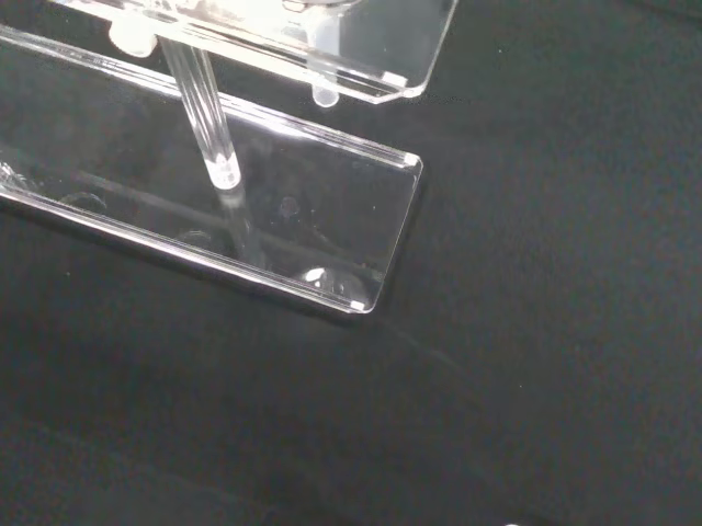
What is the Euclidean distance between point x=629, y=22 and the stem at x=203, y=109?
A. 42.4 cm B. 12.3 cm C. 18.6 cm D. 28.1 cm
D

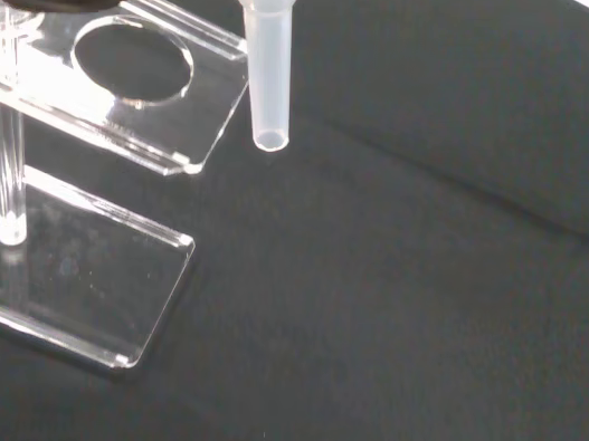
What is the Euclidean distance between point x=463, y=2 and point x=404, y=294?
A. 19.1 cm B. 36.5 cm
B

